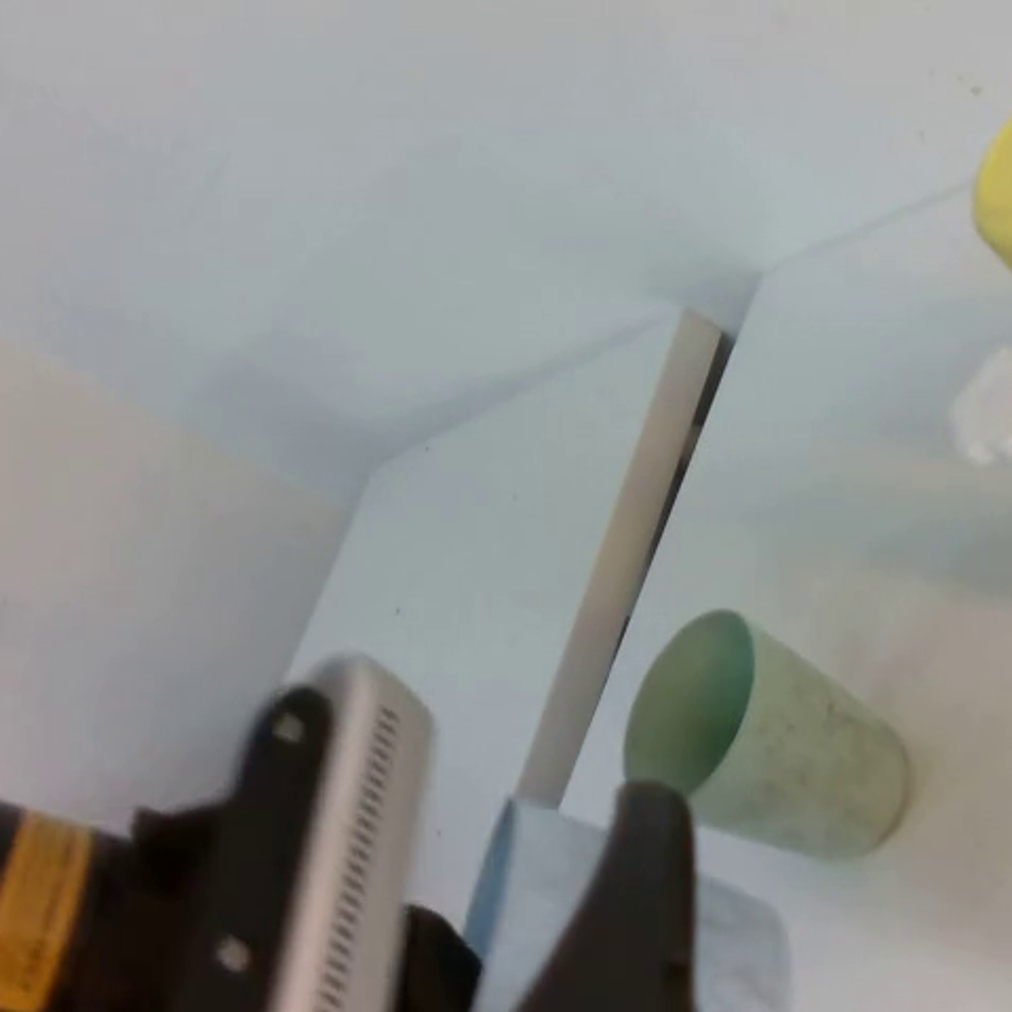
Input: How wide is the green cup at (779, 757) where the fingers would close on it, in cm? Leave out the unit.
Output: 5.7
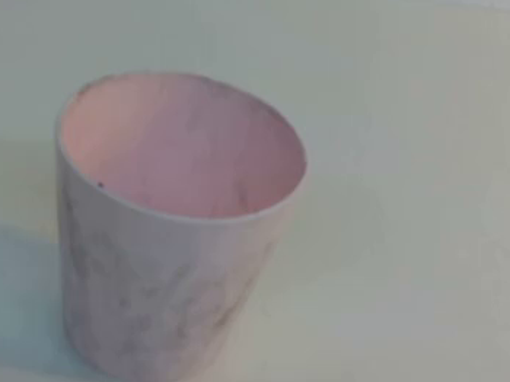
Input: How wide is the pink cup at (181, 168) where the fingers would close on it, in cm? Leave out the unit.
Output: 6.8
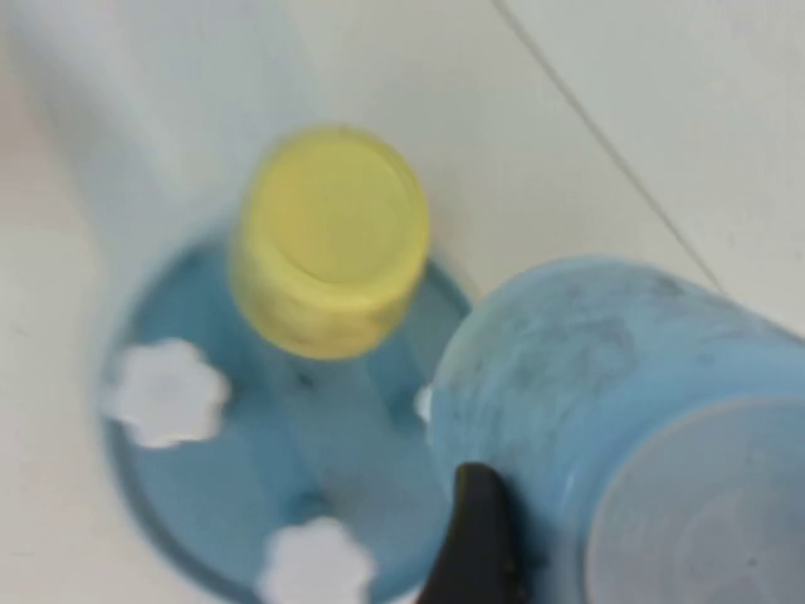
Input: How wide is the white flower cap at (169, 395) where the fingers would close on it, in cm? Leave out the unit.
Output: 3.1
